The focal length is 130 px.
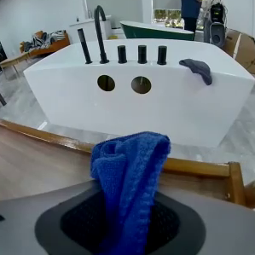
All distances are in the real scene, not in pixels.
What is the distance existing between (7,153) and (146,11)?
377.6cm

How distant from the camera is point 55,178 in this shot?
0.129m

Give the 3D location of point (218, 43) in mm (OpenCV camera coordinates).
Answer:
(1833, -1639, 1967)

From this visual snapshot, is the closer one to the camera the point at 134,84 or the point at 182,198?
the point at 182,198

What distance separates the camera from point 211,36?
6.303ft

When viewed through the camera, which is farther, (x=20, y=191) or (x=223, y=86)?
(x=223, y=86)

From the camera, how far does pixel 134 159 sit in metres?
0.082

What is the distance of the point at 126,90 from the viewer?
72.1 centimetres

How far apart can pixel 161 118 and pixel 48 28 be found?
454.8 centimetres

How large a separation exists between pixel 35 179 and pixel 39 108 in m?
1.646

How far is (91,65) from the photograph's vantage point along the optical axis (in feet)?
2.147

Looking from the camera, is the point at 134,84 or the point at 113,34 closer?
the point at 134,84

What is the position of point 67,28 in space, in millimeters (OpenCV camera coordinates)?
(-1775, -2887, 2968)

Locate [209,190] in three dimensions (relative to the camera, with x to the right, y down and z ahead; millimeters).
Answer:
(77, 60, 106)

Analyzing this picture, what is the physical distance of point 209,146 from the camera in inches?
34.83

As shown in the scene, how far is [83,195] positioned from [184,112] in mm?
754

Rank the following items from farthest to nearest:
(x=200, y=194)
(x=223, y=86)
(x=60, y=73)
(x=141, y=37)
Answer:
(x=141, y=37) → (x=60, y=73) → (x=223, y=86) → (x=200, y=194)

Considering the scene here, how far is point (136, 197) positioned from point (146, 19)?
3791 millimetres

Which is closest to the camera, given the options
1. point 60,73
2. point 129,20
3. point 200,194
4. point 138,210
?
point 138,210

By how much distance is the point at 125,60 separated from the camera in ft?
2.032

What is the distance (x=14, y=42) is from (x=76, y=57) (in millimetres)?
4978

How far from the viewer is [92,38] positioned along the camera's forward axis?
2.788 metres

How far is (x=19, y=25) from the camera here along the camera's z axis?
9.316 feet
